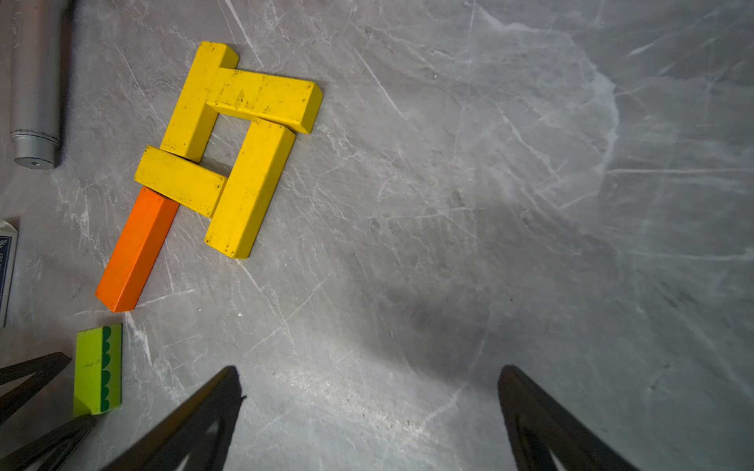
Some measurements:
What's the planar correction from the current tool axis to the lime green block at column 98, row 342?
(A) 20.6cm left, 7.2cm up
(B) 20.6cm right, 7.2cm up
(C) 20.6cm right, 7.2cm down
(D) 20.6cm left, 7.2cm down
(D) 20.6cm left, 7.2cm down

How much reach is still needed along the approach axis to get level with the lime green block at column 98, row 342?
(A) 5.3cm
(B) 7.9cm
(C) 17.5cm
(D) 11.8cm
(B) 7.9cm

